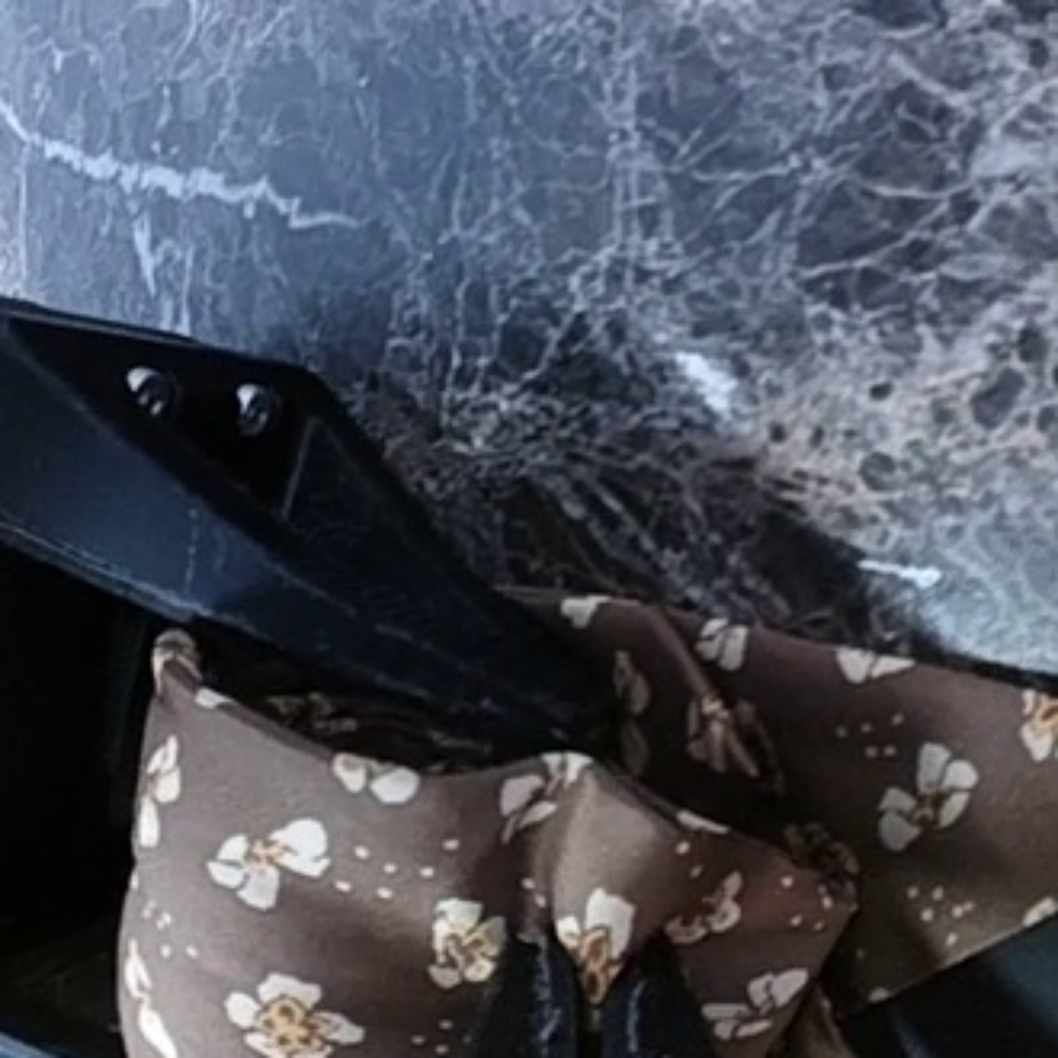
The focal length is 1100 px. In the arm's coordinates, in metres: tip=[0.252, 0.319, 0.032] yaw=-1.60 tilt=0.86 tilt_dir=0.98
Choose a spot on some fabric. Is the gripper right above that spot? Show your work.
Fabric: at (838, 822)
Going straight down, the gripper lands at: (748, 892)
Gap right in the picture ≈ 0.015 m
Gap up in the picture ≈ 0.013 m
Picture right, in the arm's axes = (cos(yaw), sin(yaw)) = (cos(-1.60), sin(-1.60)) = (-0.029, -1.000)
Picture up, in the arm's axes = (-sin(yaw), cos(yaw)) = (1.000, -0.029)
Move = gap right · picture right + gap up · picture up = 0.015 · (-0.029, -1.000) + 0.013 · (1.000, -0.029) = (0.013, -0.015) m
New position = tip + move = (0.252, 0.319) + (0.013, -0.015) = (0.265, 0.304) m
Distance to move = √(0.013² + (-0.015)²) = 0.01985 m
Lined up (within 0.02 m)? 0.01985 < 0.02, so yes
